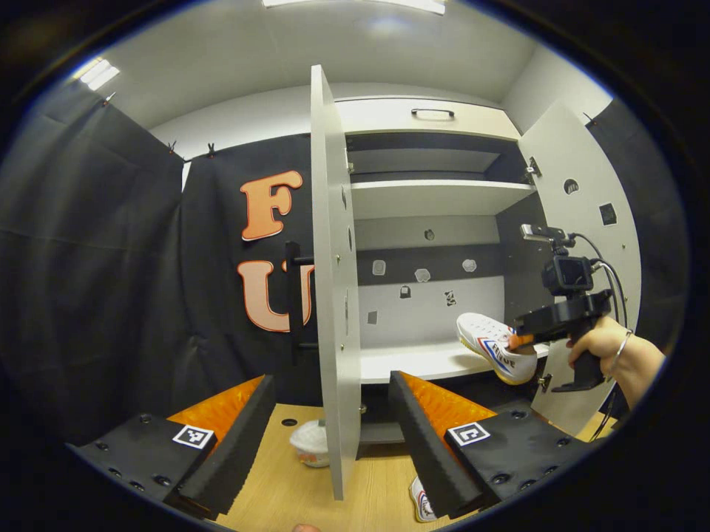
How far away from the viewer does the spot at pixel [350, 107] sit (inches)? 21.6 in.
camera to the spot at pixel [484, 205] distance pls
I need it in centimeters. 67.4 cm.
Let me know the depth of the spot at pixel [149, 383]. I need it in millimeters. 602 mm.
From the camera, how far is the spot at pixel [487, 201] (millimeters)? 632 mm.
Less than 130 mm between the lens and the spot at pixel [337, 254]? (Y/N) N.
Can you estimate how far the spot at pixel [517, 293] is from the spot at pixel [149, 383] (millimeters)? 1485 mm.
